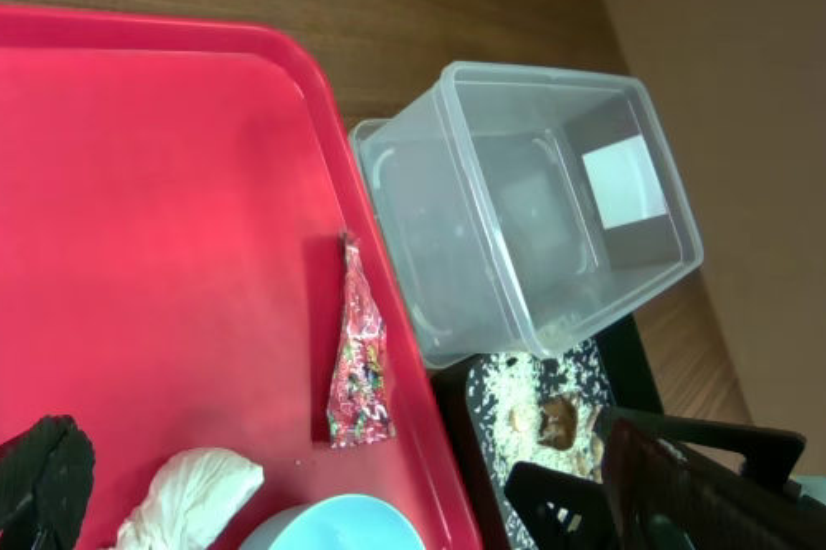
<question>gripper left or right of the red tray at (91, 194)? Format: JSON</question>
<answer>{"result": "right"}</answer>
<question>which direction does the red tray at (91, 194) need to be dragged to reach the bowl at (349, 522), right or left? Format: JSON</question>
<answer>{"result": "right"}</answer>
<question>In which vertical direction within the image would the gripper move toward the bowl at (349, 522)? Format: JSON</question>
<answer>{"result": "down"}</answer>
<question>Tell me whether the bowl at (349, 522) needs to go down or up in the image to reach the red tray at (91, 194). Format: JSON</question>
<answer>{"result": "up"}</answer>
